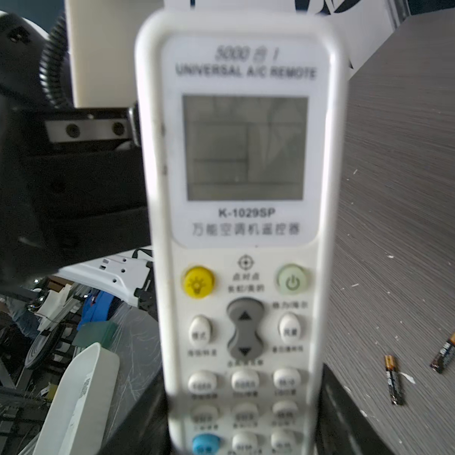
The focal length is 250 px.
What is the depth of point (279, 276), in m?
0.066
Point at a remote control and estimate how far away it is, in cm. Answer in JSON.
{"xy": [241, 78], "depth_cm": 5.5}
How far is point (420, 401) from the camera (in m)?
0.245
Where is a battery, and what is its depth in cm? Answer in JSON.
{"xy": [453, 345], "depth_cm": 24.5}
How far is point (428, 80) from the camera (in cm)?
45.7
